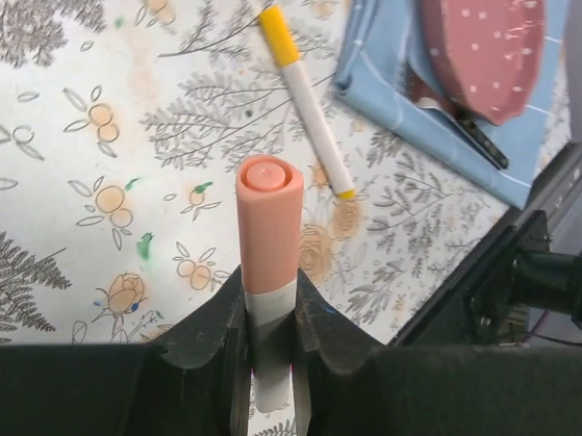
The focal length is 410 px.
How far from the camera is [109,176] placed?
178 mm

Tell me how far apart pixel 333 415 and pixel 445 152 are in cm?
32.0

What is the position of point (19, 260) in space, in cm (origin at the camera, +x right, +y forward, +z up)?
(-10.8, 15.7, -1.7)

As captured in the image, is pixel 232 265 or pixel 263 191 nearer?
pixel 263 191

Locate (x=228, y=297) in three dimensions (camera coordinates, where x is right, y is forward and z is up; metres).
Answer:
(-0.017, 0.108, -0.021)

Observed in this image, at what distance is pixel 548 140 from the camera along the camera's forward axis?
0.517 metres

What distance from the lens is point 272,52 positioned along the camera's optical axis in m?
0.231

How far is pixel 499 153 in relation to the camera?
0.403 m

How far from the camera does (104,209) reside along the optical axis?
0.177 meters

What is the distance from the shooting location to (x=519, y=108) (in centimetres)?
39.1

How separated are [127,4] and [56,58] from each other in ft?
0.135

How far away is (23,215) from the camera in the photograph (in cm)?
15.7

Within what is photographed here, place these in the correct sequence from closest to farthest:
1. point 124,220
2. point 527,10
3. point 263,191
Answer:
point 263,191 → point 124,220 → point 527,10

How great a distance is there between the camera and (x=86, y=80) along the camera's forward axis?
16.9 centimetres

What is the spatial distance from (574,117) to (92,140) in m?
0.662

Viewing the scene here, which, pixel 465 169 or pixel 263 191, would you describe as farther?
pixel 465 169

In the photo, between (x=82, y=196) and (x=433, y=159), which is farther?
(x=433, y=159)

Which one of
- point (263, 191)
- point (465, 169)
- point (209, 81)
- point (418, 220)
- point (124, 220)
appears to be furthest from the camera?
point (465, 169)

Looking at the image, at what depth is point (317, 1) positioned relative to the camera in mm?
251

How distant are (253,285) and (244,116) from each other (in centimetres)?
15.2

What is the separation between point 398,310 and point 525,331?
0.867ft

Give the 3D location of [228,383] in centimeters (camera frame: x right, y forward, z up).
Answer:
(-1.1, 6.8, -2.8)

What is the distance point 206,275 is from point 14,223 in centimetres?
9.1
